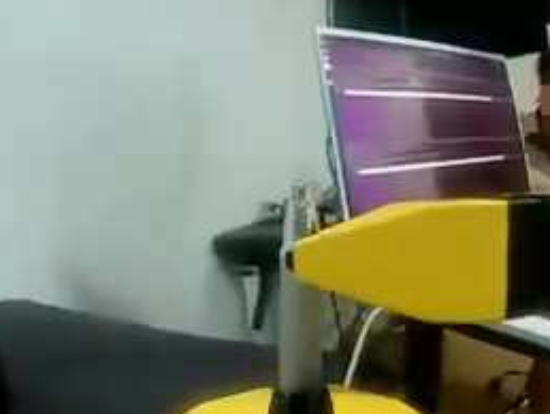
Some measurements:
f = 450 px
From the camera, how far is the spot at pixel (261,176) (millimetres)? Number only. 1530
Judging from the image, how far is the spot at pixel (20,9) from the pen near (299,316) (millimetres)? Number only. 918
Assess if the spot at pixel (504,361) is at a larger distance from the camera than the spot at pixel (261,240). Yes
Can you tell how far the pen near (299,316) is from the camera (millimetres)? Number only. 106
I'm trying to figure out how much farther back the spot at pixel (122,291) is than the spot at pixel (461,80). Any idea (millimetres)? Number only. 489
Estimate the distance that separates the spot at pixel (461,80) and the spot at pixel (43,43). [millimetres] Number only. 789
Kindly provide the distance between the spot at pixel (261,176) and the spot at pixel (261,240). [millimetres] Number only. 314
